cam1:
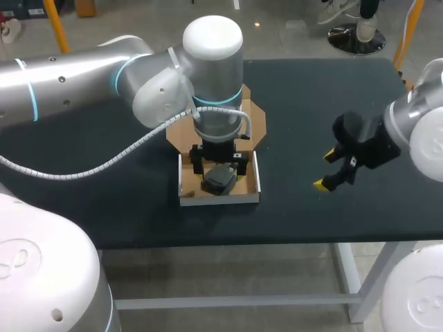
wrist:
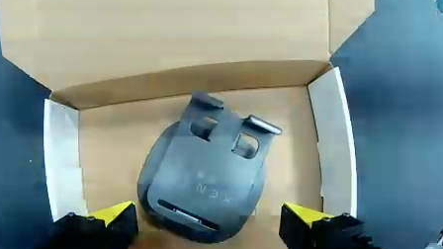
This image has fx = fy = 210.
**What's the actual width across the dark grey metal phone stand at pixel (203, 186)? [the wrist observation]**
7.7 centimeters

